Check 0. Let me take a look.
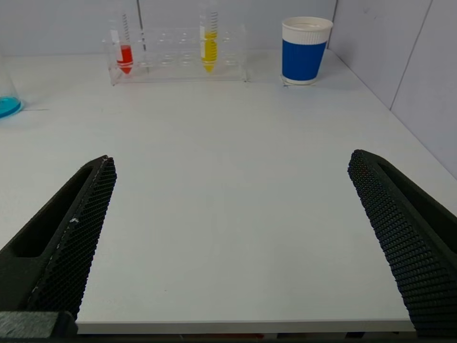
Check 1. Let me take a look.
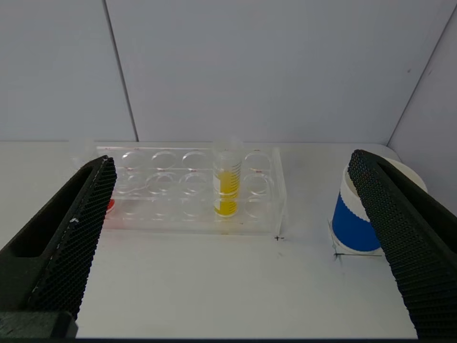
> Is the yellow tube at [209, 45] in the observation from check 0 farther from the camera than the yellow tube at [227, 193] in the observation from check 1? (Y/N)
Y
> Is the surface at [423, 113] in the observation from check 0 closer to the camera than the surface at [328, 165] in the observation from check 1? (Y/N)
Y
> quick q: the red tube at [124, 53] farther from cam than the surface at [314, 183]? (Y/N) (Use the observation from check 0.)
Y
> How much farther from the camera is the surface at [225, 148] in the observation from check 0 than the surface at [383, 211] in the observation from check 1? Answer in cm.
27.4 cm
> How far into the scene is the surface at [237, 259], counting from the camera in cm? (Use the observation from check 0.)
25.3 cm
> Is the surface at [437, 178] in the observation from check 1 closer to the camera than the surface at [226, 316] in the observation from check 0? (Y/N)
N
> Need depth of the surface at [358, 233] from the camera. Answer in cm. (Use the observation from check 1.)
32.5 cm
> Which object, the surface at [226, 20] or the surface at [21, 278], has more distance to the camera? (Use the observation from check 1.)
The surface at [226, 20]
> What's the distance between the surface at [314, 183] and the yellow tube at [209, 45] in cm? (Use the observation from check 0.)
30.8 cm
